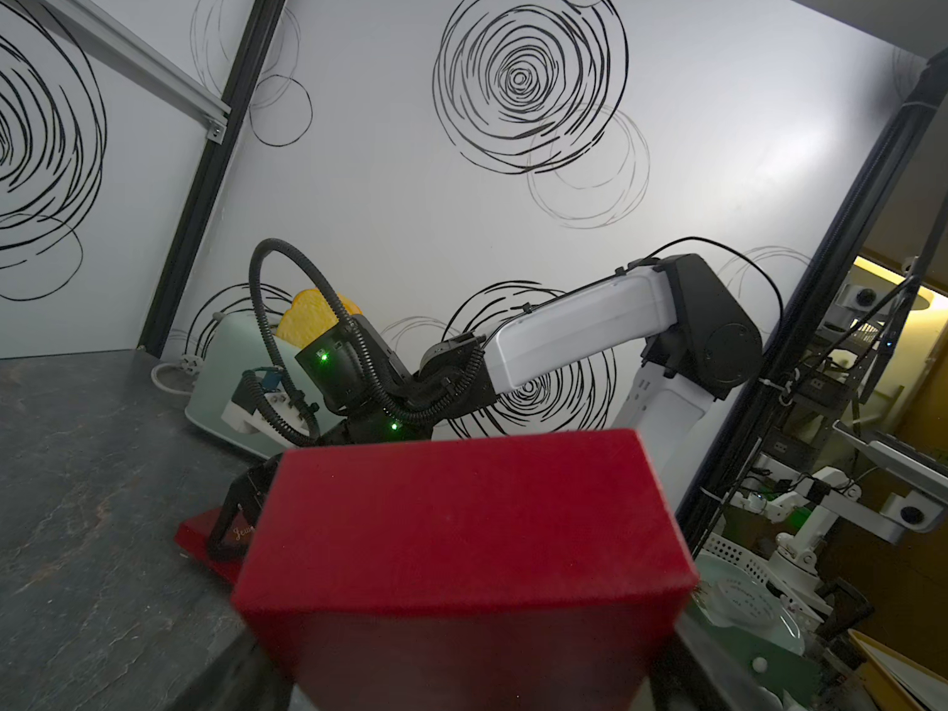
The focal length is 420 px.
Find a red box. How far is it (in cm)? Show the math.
Pixel: (464, 588)
Endpoints: (234, 603), (696, 574)
Apparent size = √((696 - 234)² + (603 - 574)²) = 463 px
Physical size ≈ 7.2 cm
Depth = focal length · physical size / apparent size = 420 · 7.2 / 463 = 6.5 cm
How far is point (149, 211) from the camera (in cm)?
69.2
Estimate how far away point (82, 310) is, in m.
0.653
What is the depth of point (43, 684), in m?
0.269
